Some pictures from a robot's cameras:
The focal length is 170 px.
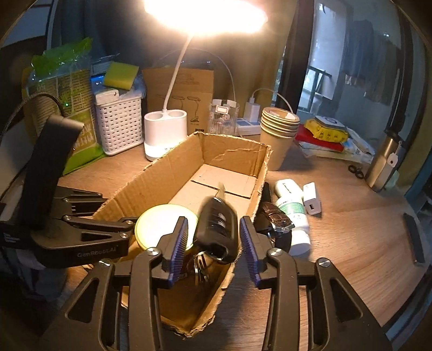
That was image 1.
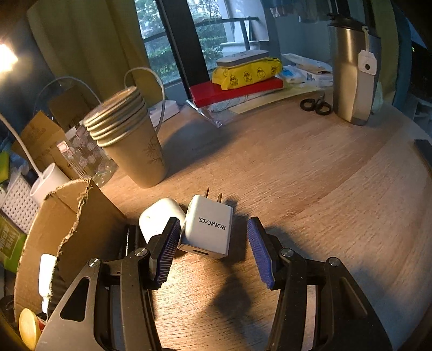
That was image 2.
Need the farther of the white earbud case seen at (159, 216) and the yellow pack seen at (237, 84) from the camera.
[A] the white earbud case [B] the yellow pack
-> B
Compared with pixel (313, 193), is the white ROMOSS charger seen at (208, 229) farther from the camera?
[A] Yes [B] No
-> B
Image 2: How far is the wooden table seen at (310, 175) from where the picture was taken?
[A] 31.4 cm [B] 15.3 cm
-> B
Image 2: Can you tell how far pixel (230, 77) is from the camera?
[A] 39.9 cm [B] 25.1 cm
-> B
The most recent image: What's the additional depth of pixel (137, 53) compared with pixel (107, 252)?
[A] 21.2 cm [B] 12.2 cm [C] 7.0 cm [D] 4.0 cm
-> B
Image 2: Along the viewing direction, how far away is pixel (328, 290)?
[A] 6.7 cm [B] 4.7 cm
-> B
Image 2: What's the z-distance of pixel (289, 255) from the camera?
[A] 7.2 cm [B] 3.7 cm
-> A
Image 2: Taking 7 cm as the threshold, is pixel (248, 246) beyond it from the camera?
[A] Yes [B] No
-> A
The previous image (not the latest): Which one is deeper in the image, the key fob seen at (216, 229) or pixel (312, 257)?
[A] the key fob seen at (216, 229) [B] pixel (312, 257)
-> B
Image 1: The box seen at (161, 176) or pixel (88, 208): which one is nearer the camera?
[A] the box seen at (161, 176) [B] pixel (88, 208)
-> B
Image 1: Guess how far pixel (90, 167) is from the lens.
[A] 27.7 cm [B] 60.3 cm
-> A
